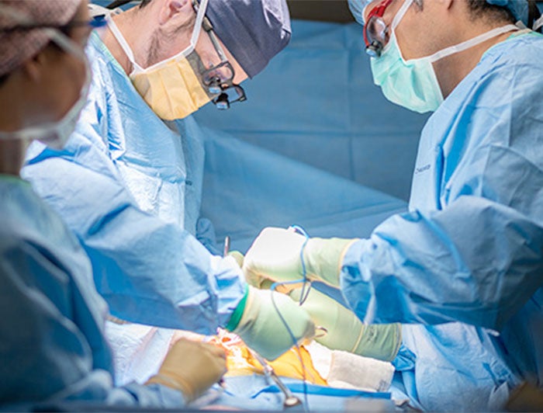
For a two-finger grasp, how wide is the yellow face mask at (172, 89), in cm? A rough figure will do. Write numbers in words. Seventeen centimetres
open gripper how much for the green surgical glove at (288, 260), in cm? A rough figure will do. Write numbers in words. Eight centimetres
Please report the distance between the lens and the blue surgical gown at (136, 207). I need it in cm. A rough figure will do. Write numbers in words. One hundred fifty-two centimetres
